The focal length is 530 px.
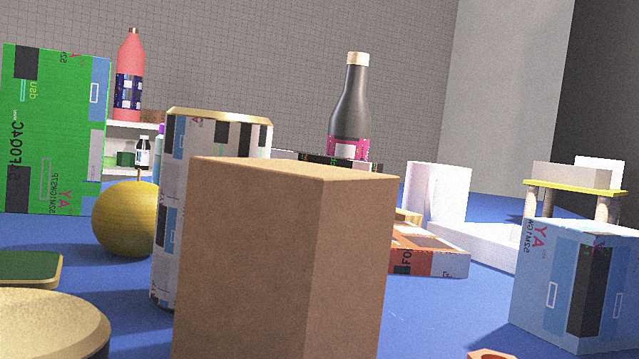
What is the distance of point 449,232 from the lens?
609 millimetres

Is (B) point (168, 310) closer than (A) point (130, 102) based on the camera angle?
Yes

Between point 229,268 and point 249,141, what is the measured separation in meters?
0.099

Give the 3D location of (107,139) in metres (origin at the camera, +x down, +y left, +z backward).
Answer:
(-0.142, 0.746, -1.873)

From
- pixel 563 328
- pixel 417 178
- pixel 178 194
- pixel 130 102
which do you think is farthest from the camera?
pixel 130 102

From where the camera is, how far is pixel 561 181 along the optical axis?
889 mm

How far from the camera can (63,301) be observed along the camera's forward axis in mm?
221

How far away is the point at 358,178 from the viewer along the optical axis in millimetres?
233

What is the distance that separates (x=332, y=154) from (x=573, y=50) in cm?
98.1

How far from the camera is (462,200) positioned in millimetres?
743

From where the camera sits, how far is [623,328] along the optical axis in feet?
1.120

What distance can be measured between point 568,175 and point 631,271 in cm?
58.6

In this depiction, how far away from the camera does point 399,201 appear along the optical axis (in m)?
1.055

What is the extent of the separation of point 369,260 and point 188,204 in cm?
8.9

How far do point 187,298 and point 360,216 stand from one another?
0.286 ft

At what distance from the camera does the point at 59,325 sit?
0.197m

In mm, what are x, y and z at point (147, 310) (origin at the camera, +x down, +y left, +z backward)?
(78, 102, -316)

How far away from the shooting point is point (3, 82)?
51.9cm

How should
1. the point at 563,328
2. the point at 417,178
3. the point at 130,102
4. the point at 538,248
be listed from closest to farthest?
the point at 563,328, the point at 538,248, the point at 417,178, the point at 130,102

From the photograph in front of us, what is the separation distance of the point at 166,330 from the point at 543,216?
2.816 feet

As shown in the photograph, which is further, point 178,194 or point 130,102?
point 130,102

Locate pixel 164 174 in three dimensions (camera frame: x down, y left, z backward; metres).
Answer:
(-0.003, 0.091, -0.314)

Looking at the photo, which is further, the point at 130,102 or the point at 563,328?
the point at 130,102
